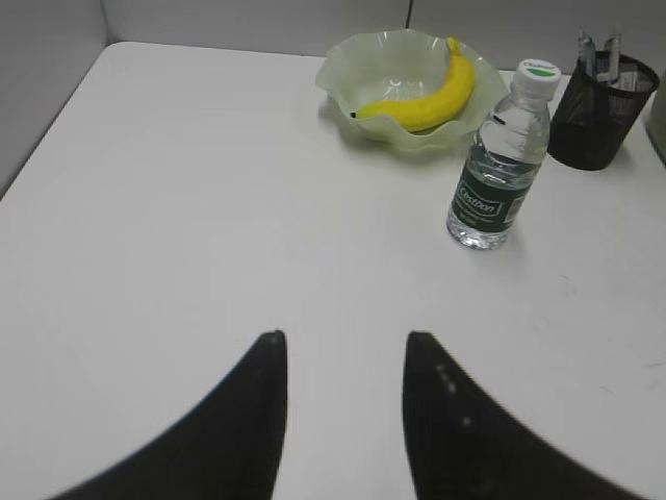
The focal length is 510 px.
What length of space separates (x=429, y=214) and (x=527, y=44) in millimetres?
338

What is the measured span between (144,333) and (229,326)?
64 millimetres

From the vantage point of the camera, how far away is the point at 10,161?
0.499 m

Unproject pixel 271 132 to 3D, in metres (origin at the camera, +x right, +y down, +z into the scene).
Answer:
(-0.070, -0.111, 0.577)

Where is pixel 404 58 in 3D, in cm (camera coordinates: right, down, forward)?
(9.0, -21.7, 64.8)

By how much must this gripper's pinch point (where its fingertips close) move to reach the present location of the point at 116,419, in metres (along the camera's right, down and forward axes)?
(-0.148, 0.095, 0.227)

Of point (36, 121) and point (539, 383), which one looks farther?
point (36, 121)

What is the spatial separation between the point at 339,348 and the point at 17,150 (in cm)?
37.7

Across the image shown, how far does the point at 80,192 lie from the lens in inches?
19.30

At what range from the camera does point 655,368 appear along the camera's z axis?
1.338 feet

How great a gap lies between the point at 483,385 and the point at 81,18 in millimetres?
603

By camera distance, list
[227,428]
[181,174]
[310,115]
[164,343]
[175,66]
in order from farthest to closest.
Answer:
1. [175,66]
2. [310,115]
3. [181,174]
4. [164,343]
5. [227,428]

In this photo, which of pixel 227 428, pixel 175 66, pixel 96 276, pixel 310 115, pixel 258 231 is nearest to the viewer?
pixel 227 428

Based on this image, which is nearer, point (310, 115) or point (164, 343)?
point (164, 343)

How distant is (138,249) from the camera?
0.448 meters

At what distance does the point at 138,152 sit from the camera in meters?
0.536

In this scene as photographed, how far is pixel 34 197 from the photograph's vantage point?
18.96 inches

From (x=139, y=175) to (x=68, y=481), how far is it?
0.940ft

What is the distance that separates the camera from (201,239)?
1.516ft

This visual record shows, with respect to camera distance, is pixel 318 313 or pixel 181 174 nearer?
pixel 318 313

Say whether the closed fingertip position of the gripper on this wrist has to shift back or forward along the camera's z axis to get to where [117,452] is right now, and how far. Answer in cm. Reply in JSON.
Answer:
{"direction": "forward", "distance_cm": 21.3}

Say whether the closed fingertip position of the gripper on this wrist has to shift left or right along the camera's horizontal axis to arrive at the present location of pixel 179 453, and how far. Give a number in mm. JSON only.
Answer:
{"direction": "left", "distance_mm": 23}

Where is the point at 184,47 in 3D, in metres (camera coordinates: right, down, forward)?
(-0.198, -0.246, 0.690)

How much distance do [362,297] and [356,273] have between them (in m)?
0.025

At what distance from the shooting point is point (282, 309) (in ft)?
1.366

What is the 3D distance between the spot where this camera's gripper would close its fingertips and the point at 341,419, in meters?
0.259

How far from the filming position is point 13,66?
19.50 inches
